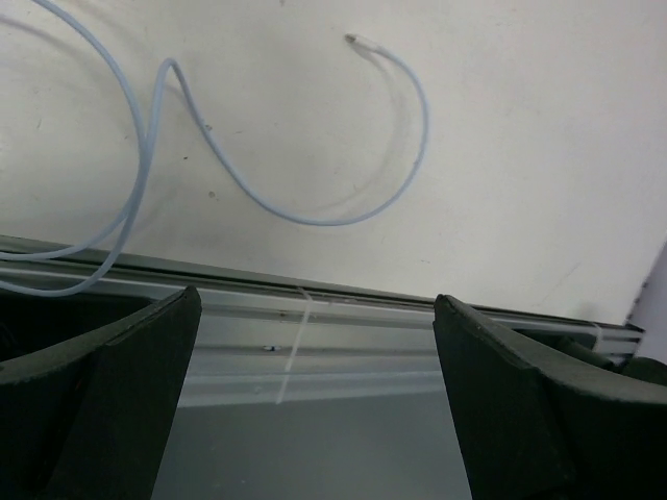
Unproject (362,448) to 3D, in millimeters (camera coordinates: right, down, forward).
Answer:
(30, 195, 403)

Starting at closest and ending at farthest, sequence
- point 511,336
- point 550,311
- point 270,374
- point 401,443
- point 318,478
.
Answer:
1. point 511,336
2. point 270,374
3. point 318,478
4. point 401,443
5. point 550,311

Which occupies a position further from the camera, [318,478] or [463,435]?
[318,478]

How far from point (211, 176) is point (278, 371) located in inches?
6.26

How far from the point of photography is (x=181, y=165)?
0.770ft

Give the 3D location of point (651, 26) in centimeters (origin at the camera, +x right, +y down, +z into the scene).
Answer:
(33.6, -23.8, 42.6)

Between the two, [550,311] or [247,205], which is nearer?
[247,205]

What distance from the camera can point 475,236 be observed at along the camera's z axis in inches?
15.36

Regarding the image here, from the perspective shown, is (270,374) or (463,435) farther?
(270,374)

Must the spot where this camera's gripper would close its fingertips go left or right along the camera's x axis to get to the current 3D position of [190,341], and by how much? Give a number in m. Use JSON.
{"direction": "left", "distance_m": 0.044}

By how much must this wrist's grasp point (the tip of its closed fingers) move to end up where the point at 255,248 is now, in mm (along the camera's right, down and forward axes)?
(-46, -21, 127)

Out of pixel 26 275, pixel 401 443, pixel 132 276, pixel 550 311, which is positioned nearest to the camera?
pixel 26 275

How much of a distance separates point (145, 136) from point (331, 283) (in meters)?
0.166

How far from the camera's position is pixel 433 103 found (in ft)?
1.024

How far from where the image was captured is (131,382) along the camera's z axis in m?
0.101

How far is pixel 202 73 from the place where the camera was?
224 millimetres

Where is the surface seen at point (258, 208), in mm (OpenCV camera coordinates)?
(-48, -29, 268)

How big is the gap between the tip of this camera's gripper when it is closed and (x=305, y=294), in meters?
0.160

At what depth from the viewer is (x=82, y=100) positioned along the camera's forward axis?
20.1 cm

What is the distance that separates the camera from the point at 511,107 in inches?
14.08

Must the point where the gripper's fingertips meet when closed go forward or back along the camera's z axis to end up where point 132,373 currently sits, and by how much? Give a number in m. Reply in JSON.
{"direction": "back", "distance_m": 0.048}

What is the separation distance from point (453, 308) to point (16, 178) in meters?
0.212

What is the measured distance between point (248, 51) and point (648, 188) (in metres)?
0.569

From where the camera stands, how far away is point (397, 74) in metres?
0.288

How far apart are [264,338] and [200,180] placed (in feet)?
0.405

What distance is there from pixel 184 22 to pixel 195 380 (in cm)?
22.2

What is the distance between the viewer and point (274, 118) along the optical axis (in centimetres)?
25.3
